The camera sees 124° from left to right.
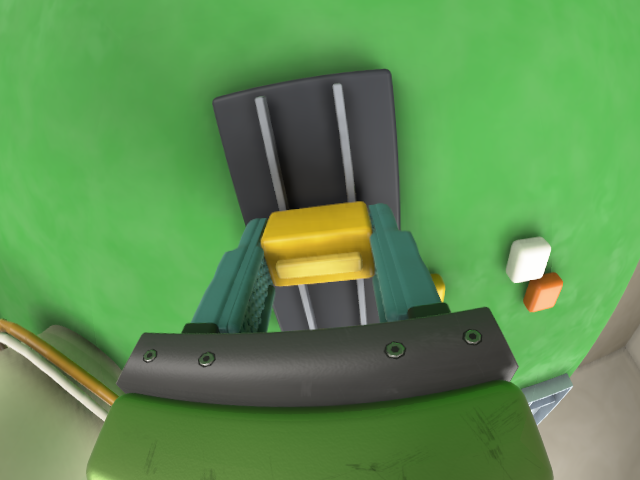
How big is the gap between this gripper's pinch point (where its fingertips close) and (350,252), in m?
0.030

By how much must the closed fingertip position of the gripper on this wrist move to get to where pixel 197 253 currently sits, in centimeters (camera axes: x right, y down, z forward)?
(-8.9, 1.3, 4.8)

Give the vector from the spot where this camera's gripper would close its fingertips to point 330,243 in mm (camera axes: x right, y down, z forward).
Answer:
(4, 4, -27)

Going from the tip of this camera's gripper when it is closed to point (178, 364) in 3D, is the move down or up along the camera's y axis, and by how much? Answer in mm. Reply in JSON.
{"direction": "down", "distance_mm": 33}

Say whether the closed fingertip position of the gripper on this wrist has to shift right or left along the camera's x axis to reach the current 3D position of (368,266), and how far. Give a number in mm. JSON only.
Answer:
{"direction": "right", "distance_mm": 21}

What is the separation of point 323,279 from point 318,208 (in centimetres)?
3.5

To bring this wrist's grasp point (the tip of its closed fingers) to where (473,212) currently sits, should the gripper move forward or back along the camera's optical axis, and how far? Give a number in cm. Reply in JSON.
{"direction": "forward", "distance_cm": 2.3}

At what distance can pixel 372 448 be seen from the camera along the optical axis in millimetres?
40

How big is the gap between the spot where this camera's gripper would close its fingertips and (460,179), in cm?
9.3

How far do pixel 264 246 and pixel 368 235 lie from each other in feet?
0.149

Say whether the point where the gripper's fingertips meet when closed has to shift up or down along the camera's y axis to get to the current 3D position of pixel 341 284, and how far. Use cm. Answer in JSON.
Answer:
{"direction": "down", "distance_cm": 3.1}

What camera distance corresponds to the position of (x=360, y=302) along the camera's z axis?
7.30 inches

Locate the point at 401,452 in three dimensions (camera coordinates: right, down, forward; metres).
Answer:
(0.013, 0.035, 0.038)

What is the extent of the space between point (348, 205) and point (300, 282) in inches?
1.73

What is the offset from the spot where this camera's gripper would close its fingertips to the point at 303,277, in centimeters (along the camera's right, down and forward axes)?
(-0.8, 2.0, -1.6)

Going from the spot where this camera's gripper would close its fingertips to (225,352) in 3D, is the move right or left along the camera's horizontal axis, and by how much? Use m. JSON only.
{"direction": "left", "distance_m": 0.023}

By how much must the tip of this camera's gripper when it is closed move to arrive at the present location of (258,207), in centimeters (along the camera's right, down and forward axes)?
(-3.5, -1.5, 0.7)

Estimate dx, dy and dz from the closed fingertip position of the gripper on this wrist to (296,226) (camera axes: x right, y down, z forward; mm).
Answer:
(-11, -3, -20)

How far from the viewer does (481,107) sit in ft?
0.462

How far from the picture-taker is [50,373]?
7.12 inches
